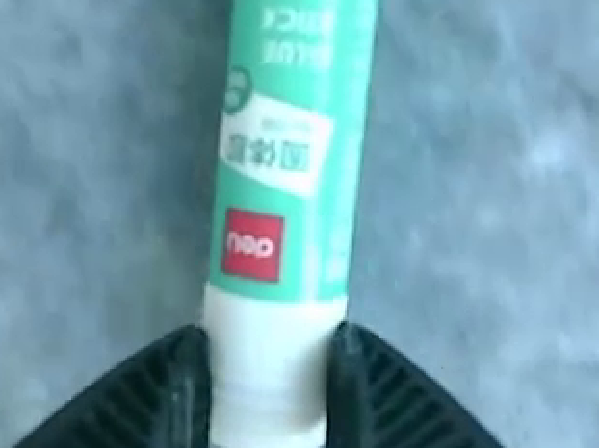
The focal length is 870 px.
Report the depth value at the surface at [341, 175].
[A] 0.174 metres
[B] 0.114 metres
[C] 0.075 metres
B
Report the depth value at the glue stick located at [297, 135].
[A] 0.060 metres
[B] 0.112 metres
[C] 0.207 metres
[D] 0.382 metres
B
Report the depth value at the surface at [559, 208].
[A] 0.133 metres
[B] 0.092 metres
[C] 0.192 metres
A
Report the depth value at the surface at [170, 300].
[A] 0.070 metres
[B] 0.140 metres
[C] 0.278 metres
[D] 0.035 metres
B
